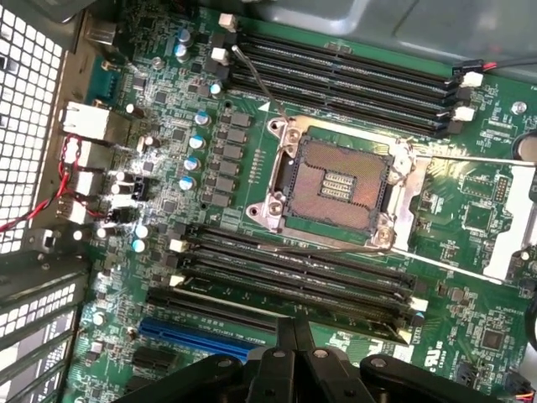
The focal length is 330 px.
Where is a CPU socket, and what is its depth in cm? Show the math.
Location: (336, 180)
Opposite edges: (292, 174), (382, 196)
Size in pixels = sqrt((382 - 292)^2 + (196 - 174)^2) = 93 px
Real size: about 5.8 cm
Distance from the camera = focal length * real size / size in pixels = 330 * 5.8 / 93 = 20.6 cm
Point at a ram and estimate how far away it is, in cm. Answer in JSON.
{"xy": [362, 312], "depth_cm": 21.2}
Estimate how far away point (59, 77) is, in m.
0.176
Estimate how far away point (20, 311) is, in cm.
15.9
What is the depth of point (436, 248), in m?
0.210
